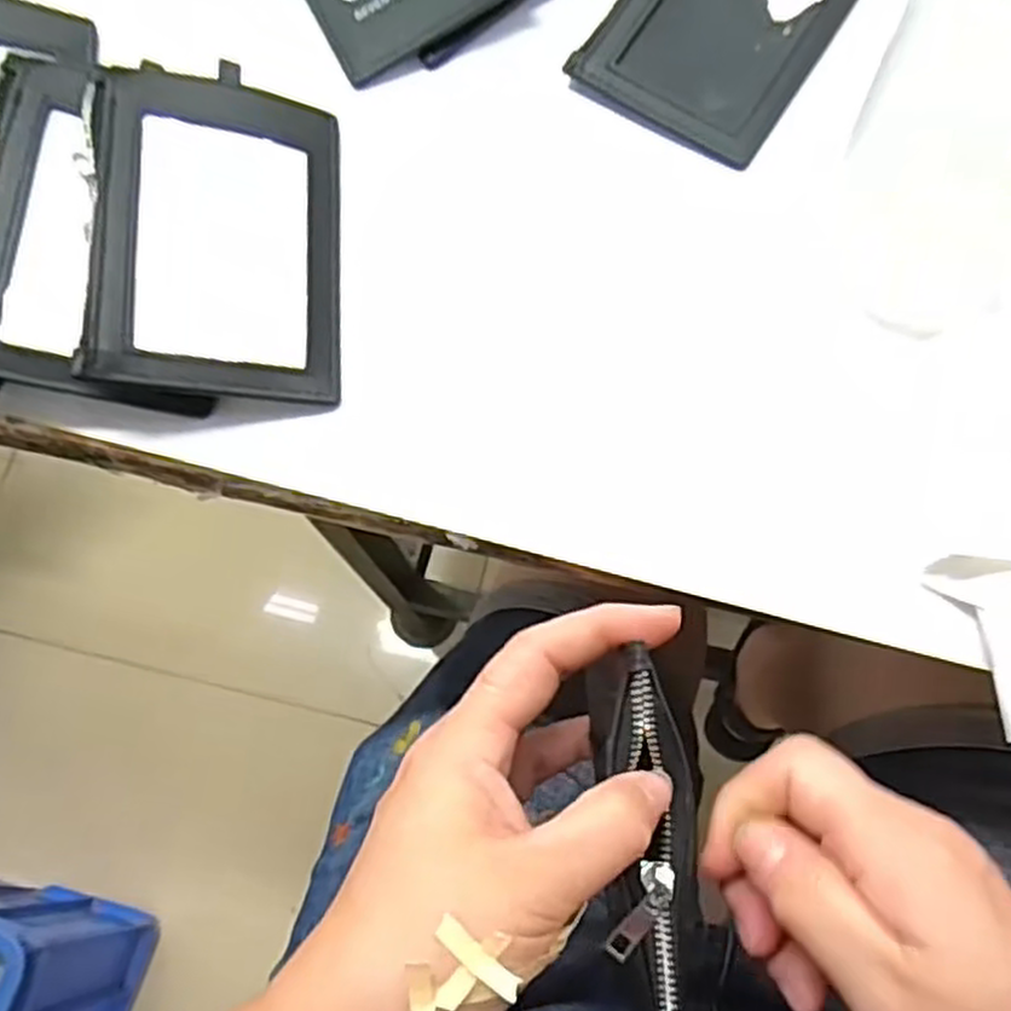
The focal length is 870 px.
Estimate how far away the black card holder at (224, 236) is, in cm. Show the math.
Endpoints: (222, 62), (220, 400)
Physical size ≈ 10.8 cm
Size in the image = √((222 - 220)² + (400 - 62)²) = 338 px
Distance = focal length · physical size / size in the image = 870 · 10.8 / 338 = 27.8 cm
